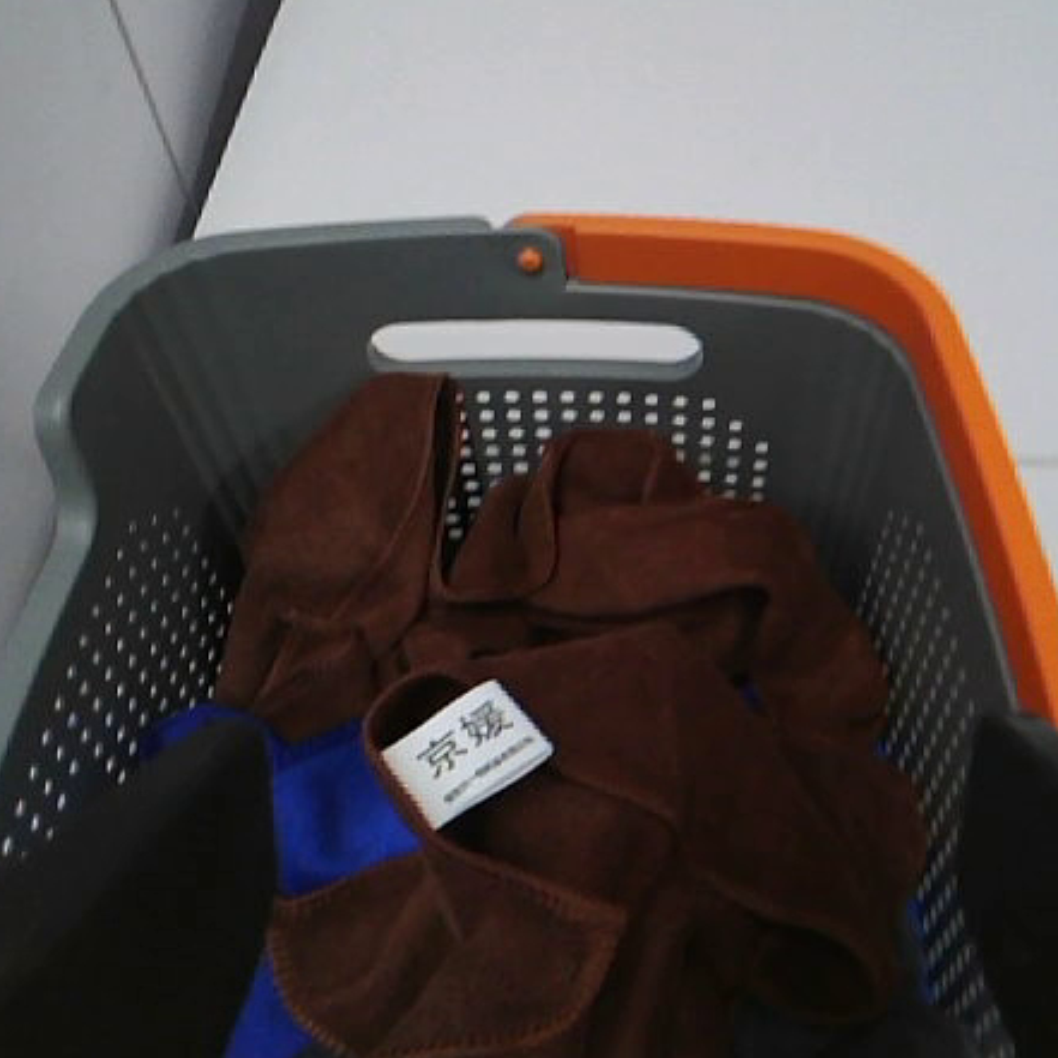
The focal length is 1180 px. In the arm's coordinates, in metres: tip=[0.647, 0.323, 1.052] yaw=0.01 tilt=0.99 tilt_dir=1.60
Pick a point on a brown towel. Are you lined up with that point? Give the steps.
Brown towel: at (548, 965)
Going straight down, the gripper lands: below the picture
Offset right in the picture ~ -0.017 m
Offset up in the picture ~ 0.026 m
Picture right, in the arm's axes = (cos(yaw), sin(yaw)) = (cos(0.01), sin(0.01)) = (1.000, 0.010)
Picture up, in the arm's axes = (-sin(yaw), cos(yaw)) = (-0.010, 1.000)
Move = offset right * picture right + offset up * picture up = -0.017 * (1.000, 0.010) + 0.026 * (-0.010, 1.000) = (-0.017, 0.026) m
New position = tip + move = (0.647, 0.323) + (-0.017, 0.026) = (0.630, 0.349) m
Length of the move = sqrt((-0.017)**2 + 0.026**2) = 0.031 m
Lined up (within 0.02 m)? 0.031 >= 0.02, so no
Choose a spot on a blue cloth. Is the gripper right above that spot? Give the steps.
Blue cloth: at (339, 826)
Going straight down, the gripper lands: below the picture
Offset right in the picture ~ -0.083 m
Offset up in the picture ~ 0.081 m
Picture right, in the arm's axes = (cos(yaw), sin(yaw)) = (cos(0.01), sin(0.01)) = (1.000, 0.010)
Picture up, in the arm's axes = (-sin(yaw), cos(yaw)) = (-0.010, 1.000)
Move = offset right * picture right + offset up * picture up = -0.083 * (1.000, 0.010) + 0.081 * (-0.010, 1.000) = (-0.084, 0.080) m
New position = tip + move = (0.647, 0.323) + (-0.084, 0.080) = (0.563, 0.403) m
Length of the move = sqrt((-0.084)**2 + 0.080**2) = 0.116 m
Lined up (within 0.02 m)? 0.116 >= 0.02, so no
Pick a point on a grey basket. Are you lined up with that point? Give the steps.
Grey basket: at (217, 351)
Going straight down, the gripper lands: below the picture
Offset right in the picture ~ -0.132 m
Offset up in the picture ~ 0.222 m
Picture right, in the arm's axes = (cos(yaw), sin(yaw)) = (cos(0.01), sin(0.01)) = (1.000, 0.010)
Picture up, in the arm's axes = (-sin(yaw), cos(yaw)) = (-0.010, 1.000)
Move = offset right * picture right + offset up * picture up = -0.132 * (1.000, 0.010) + 0.222 * (-0.010, 1.000) = (-0.134, 0.221) m
New position = tip + move = (0.647, 0.323) + (-0.134, 0.221) = (0.513, 0.544) m
Length of the move = sqrt((-0.134)**2 + 0.221**2) = 0.258 m
Lined up (within 0.02 m)? 0.258 >= 0.02, so no
